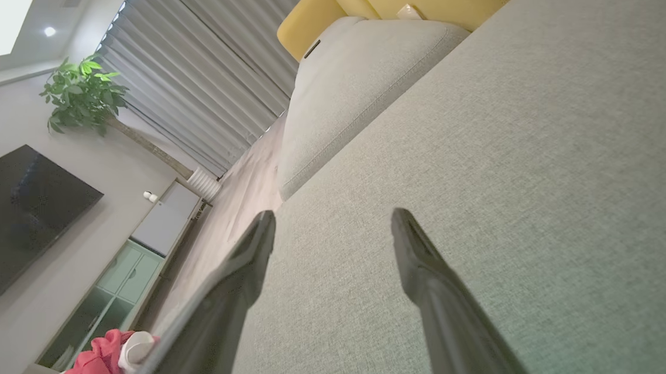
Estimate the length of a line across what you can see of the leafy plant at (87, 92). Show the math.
Actual span ≈ 80.4 cm
Edge pixels: (54, 130), (106, 72)
Apparent span = √((106 − 54)² + (130 − 72)²) = 78 px
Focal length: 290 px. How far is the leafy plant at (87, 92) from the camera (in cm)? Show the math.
Depth = focal length × actual span / apparent span = 290 × 80.4 / 78 = 298.9 cm
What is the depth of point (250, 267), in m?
0.082
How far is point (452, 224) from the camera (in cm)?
19.8
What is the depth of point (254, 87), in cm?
370.7
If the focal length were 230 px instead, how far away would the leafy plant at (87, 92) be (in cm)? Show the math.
Depth = focal length × actual span / apparent span = 230 × 80.4 / 78 = 237.1 cm
